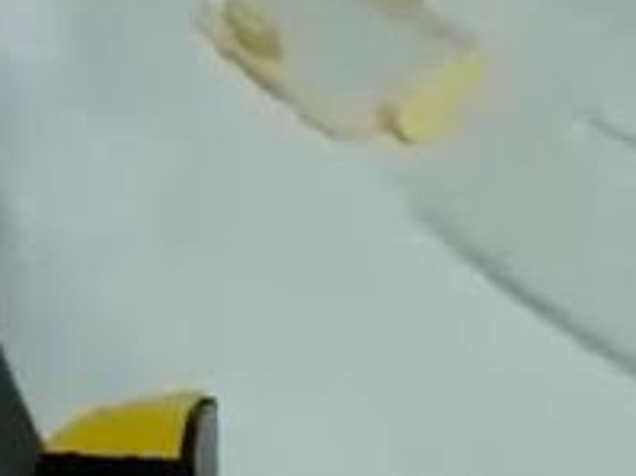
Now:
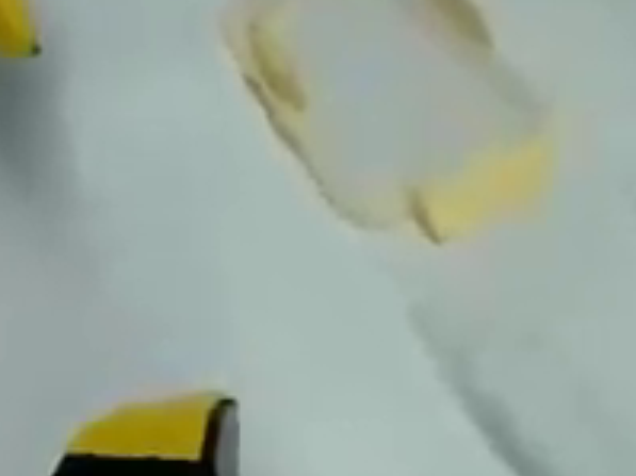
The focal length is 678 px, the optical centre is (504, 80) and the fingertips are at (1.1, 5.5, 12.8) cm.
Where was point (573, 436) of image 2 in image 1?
[555, 270]
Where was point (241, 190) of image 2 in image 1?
[238, 129]
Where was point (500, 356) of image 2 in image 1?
[481, 219]
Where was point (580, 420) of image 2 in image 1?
[557, 257]
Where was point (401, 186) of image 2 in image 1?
[371, 109]
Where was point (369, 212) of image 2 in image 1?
[348, 129]
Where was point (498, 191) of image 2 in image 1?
[450, 103]
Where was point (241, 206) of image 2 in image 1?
[241, 141]
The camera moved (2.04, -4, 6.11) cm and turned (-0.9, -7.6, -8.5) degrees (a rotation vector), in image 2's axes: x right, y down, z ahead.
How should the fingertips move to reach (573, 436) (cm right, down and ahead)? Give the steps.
In image 1: (555, 270)
Lens distortion: too large to triangulate
Estimated depth ≈ 19.4 cm
Right of the camera ≈ 2.2 cm
Down from the camera ≈ 11.4 cm
From the fingertips = (right, down, depth) - fingertips = (2.2, 11.4, 19.4) - (1.1, 5.5, 12.8) = (1.1, 5.9, 6.6) cm
Would closing now pinch that exact spot? no
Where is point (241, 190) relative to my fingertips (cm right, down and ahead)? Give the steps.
In image 1: (238, 129)
Lens distortion: noticeable, but triangulation still works here
With the camera's turn undone = (238, 129) rotated by (0.9, 7.6, 8.5) degrees = (334, 85)
Shift in y = 85 - 190 = -105 px
Pixels from centre = 85 - 80 = 5 px
Depth = (focal length · move down - pixels from centre · move ahead) / shift = (678 · (-4) - 5 · 6.11) / (-105) = (-2712 - 30.55) / (-105) = -2742.55 / (-105) = 26.1 cm
Right of the camera ≈ -10.8 cm
Down from the camera ≈ 4.5 cm
From the fingertips = (right, down, depth) - fingertips = (-10.8, 4.5, 26.1) - (1.1, 5.5, 12.8) = (-11.9, -1.0, 13.3) cm
Would closing now pinch that exact spot? no
